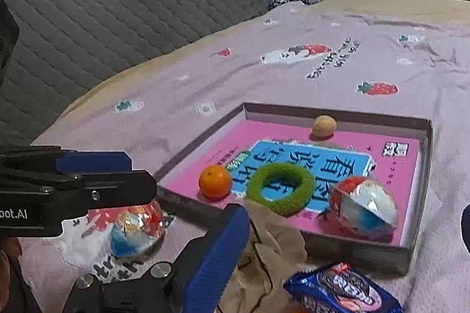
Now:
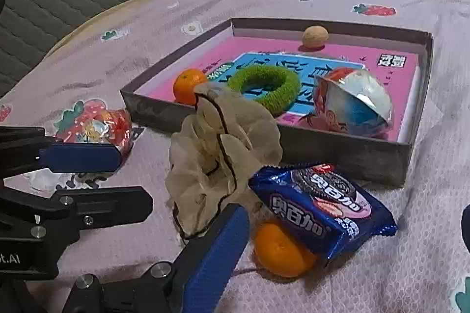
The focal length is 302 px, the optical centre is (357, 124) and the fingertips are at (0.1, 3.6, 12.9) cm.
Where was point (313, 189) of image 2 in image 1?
[335, 290]
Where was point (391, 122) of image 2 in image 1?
[395, 224]
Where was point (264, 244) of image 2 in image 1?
out of view
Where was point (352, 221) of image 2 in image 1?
out of view
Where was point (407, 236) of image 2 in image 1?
out of view
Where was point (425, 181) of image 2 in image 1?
[425, 273]
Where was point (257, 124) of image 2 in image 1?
[284, 235]
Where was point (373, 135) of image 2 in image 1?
[380, 236]
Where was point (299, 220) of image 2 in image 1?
out of view
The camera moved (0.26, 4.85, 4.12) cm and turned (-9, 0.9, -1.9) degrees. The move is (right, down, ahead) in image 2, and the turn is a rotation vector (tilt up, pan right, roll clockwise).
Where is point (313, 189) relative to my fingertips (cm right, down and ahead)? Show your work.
In image 1: (335, 290)
Lens distortion: too large to triangulate
Estimated depth ≈ 16.1 cm
Right of the camera = (x - centre x) × depth / focal length = (313 - 357) × 16.1 / 302 = -2.3 cm
Down from the camera = (y - centre y) × depth / focal length = (189 - 124) × 16.1 / 302 = 3.5 cm
From the fingertips = (right, down, depth) - fingertips = (-2.3, 3.5, 16.1) - (0.1, 3.6, 12.9) = (-2.4, -0.1, 3.2) cm
Between the fingers? no
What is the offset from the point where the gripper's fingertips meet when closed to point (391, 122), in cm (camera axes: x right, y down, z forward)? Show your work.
In image 1: (395, 224)
Lens distortion: too large to triangulate
Estimated depth ≈ 21.3 cm
Right of the camera = (x - centre x) × depth / focal length = (391 - 357) × 21.3 / 302 = 2.4 cm
Down from the camera = (y - centre y) × depth / focal length = (122 - 124) × 21.3 / 302 = -0.1 cm
From the fingertips = (right, down, depth) - fingertips = (2.4, -0.1, 21.3) - (0.1, 3.6, 12.9) = (2.3, -3.7, 8.4) cm
Between the fingers? no
